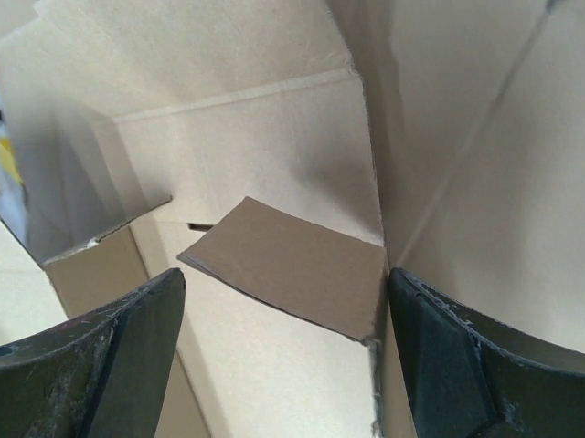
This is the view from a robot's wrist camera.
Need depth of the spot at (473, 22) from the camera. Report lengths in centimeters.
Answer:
13.0 cm or so.
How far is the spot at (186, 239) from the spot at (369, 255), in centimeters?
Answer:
Just about 12.2 cm.
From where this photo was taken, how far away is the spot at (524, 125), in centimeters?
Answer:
It's roughly 13.3 cm from the lens.
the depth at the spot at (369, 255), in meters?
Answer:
It's about 0.146 m away.
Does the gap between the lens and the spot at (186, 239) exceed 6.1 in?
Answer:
yes
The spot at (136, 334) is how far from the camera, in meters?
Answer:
That's 0.101 m.
